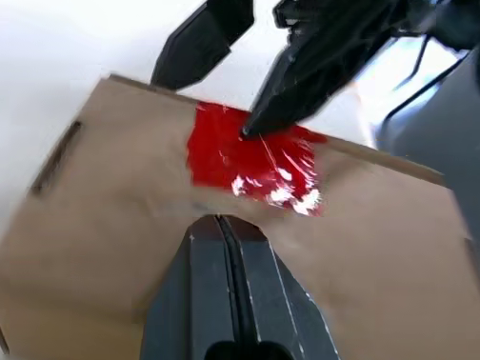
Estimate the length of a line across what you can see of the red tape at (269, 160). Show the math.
True size ≈ 4.6 cm
Opposite edges: (189, 139), (316, 173)
Apparent size = sqrt((316 - 189)^2 + (173 - 139)^2) = 131 px
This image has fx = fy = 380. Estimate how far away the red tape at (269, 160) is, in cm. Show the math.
Depth = focal length * true size / apparent size = 380 * 4.6 / 131 = 13.3 cm
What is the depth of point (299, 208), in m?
0.12
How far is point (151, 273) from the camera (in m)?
0.09
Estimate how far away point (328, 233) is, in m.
0.11
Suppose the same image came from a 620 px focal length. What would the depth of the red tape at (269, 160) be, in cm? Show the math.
Depth = focal length * true size / apparent size = 620 * 4.6 / 131 = 21.8 cm
